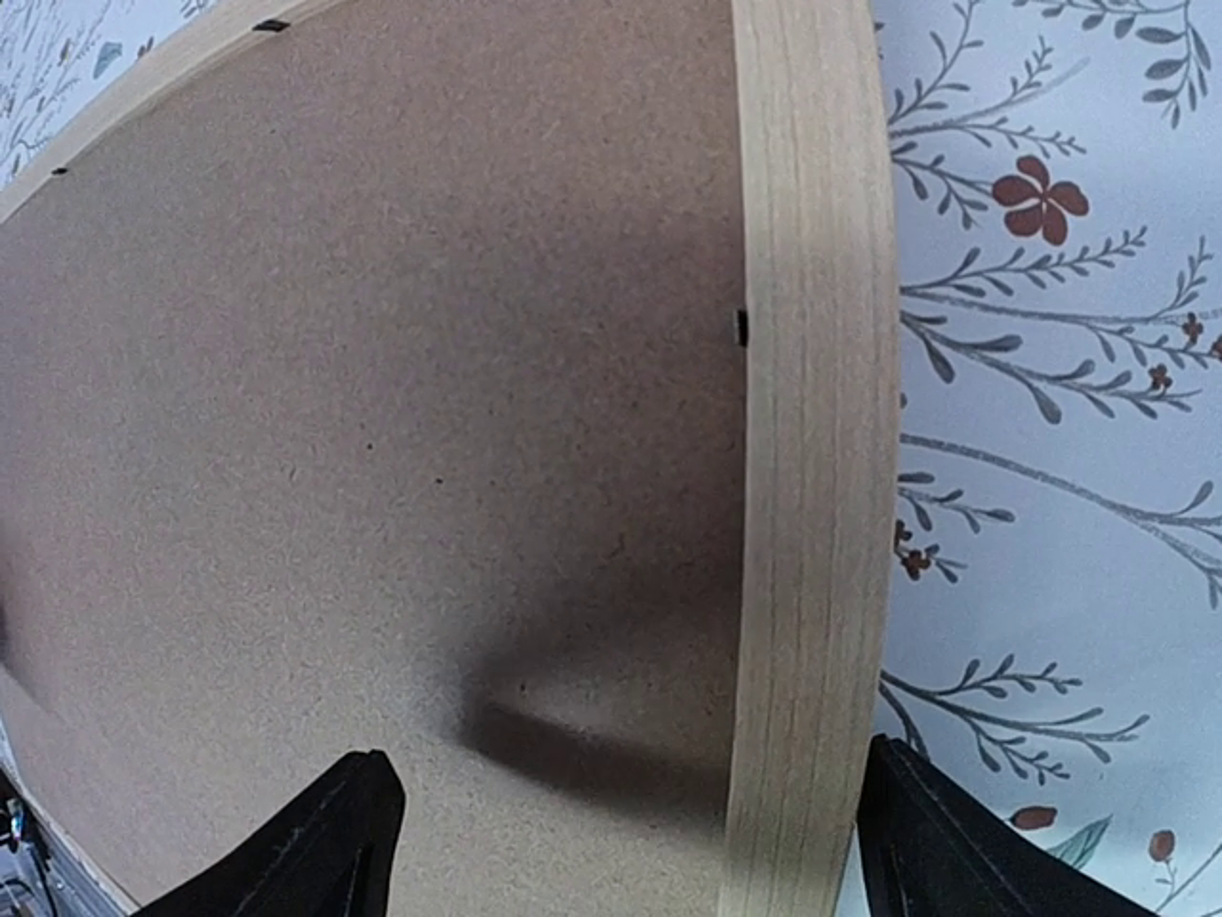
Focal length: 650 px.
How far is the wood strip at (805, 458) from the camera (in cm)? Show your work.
Physical size ≈ 2.1 cm
Opposite edges: (748, 457), (897, 460)
Size in pixels = √((897 − 748)² + (460 − 457)²) = 149 px
Distance = focal length × physical size ÷ size in pixels = 650 × 2.1 ÷ 149 = 9.2 cm
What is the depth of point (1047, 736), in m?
0.09
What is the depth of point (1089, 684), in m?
0.08
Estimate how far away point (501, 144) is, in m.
0.11
